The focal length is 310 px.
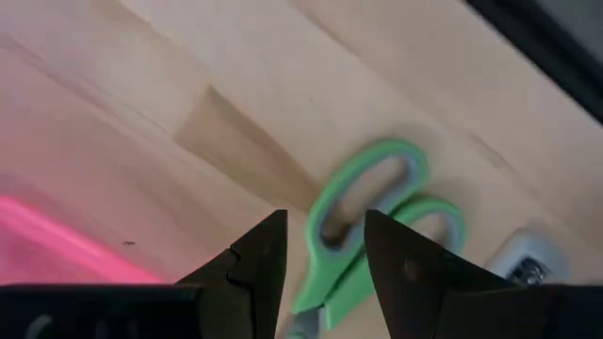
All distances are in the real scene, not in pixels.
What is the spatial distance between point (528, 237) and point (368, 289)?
0.098 meters

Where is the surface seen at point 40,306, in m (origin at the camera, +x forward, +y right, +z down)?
(0.034, -0.030, 0.015)

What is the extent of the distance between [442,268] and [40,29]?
0.622 ft

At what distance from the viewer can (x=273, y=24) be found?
0.147 metres

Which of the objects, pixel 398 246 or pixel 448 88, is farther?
pixel 448 88

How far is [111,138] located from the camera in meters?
0.150

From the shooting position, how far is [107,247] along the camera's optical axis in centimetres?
15.9

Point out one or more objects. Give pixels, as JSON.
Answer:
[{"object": "scissors", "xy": [358, 225]}]

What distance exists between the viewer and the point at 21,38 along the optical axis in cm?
14.0

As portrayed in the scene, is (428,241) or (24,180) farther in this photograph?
(24,180)

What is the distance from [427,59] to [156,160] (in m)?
0.147

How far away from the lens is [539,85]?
0.163 meters

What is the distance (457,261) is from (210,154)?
0.402 feet

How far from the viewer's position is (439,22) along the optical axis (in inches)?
6.02

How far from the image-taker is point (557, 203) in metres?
0.176

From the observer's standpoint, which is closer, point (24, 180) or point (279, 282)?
point (279, 282)

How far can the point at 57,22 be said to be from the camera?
0.458ft

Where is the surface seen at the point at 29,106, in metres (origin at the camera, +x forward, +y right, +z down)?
(0.144, -0.131, -0.031)
